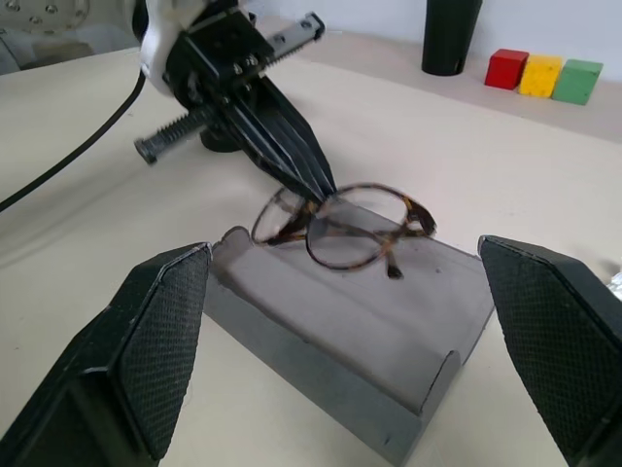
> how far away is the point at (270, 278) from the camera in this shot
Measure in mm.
246mm.
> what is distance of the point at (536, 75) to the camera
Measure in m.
Depth: 0.474m.
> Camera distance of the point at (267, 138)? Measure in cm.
Roughly 18.2cm from the viewpoint.
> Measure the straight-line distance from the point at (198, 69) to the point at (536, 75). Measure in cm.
It comes to 46.6cm.
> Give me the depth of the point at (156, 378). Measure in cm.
6.7cm, roughly.
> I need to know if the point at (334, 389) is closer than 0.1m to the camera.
No
